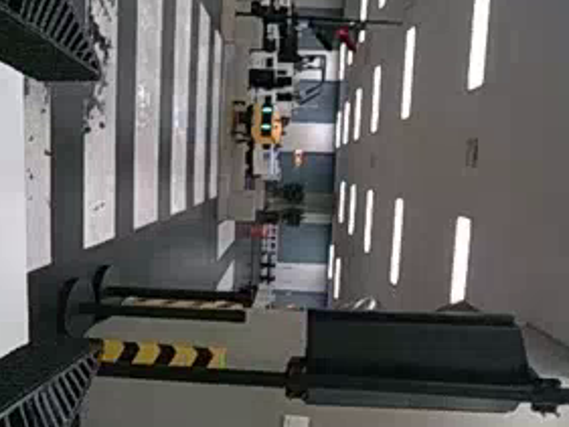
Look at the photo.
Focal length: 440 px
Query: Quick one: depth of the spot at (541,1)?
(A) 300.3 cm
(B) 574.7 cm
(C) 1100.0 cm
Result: A
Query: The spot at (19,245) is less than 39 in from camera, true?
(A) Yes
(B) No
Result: A
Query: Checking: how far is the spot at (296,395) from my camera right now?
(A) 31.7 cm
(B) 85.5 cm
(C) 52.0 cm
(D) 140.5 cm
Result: D
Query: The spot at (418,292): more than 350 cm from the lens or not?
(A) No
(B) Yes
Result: B
